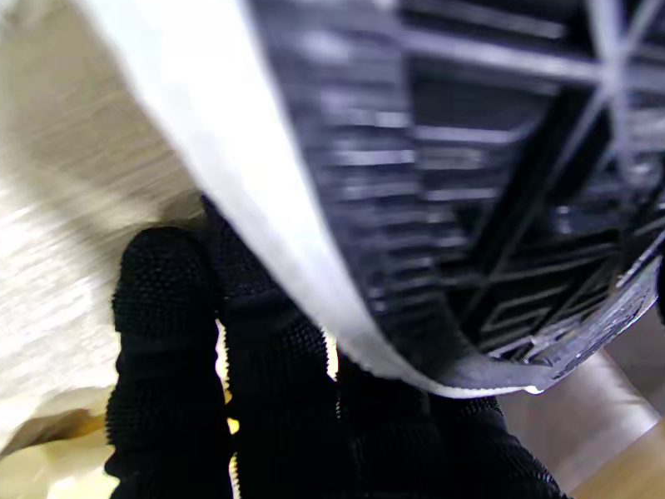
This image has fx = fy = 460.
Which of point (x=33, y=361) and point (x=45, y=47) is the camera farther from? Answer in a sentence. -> Point (x=33, y=361) is more distant.
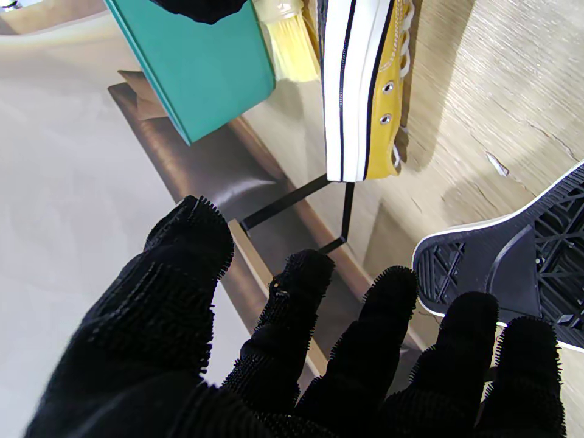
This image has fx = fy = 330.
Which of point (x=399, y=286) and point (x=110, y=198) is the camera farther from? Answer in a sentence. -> Point (x=110, y=198) is more distant.
